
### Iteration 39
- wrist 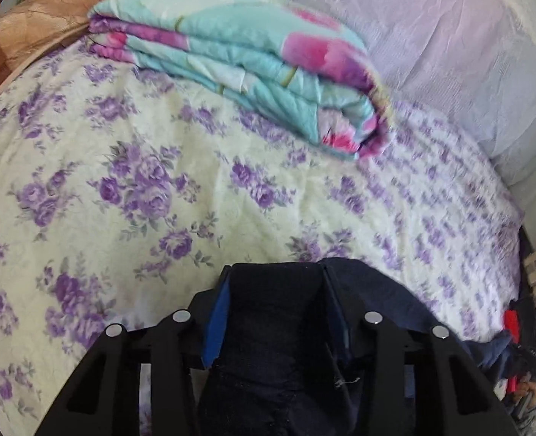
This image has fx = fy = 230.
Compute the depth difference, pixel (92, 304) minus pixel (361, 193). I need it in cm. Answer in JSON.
{"estimate_cm": -14.3}
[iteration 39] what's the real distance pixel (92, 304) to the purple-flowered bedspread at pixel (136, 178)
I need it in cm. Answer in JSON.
{"estimate_cm": 8.6}
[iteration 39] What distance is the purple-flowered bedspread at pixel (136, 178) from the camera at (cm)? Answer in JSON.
{"estimate_cm": 13.7}

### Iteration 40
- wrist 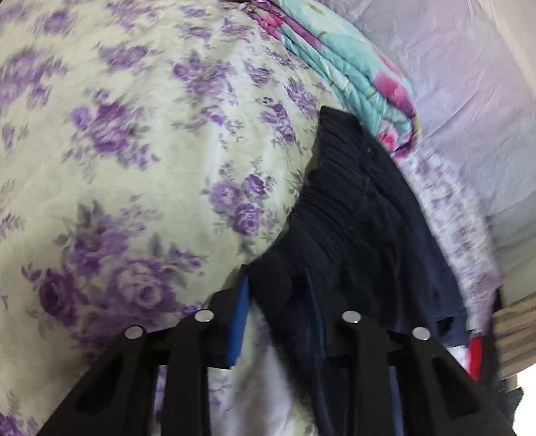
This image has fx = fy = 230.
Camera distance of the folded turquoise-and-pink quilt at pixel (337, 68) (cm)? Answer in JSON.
{"estimate_cm": 34.1}
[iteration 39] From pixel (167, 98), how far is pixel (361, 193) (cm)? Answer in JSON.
{"estimate_cm": 21.9}

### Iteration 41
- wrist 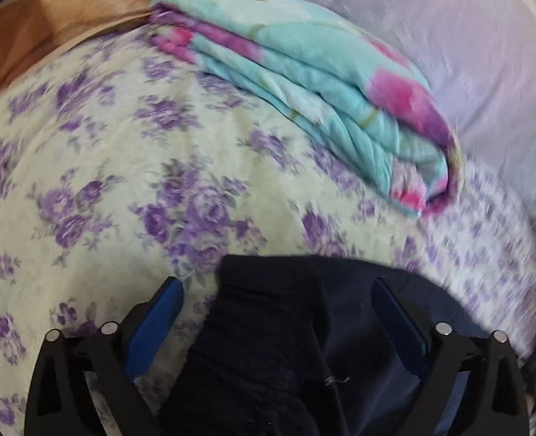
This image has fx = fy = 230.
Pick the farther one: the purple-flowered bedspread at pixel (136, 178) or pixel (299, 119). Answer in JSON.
{"estimate": "pixel (299, 119)"}
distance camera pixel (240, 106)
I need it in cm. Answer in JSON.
{"estimate_cm": 19.0}
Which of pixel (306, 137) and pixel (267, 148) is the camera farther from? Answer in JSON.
{"estimate": "pixel (306, 137)"}
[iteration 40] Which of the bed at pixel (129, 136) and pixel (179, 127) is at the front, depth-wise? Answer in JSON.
{"estimate": "bed at pixel (129, 136)"}

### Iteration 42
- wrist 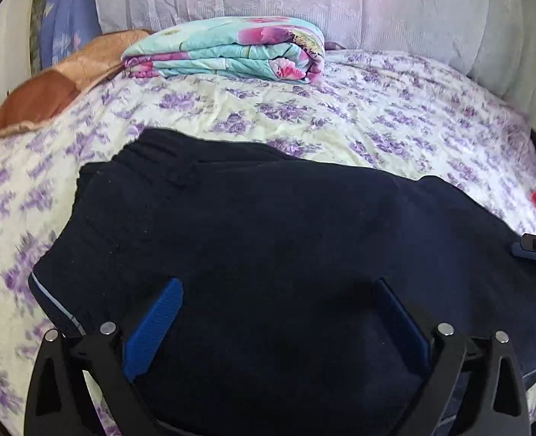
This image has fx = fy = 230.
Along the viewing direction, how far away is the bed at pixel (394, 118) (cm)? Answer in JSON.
{"estimate_cm": 36.5}
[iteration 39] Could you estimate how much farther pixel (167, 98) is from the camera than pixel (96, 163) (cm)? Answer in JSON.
{"estimate_cm": 6.0}
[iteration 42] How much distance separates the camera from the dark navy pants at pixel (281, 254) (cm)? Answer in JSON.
{"estimate_cm": 10.5}
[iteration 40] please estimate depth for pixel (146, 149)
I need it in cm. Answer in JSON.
{"estimate_cm": 10.6}
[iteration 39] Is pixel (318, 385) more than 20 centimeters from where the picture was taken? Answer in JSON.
{"estimate": false}
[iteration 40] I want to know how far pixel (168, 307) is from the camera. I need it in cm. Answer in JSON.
{"estimate_cm": 8.3}
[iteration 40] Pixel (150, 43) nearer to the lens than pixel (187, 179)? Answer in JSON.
{"estimate": false}
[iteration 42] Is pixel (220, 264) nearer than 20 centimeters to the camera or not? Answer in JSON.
{"estimate": true}
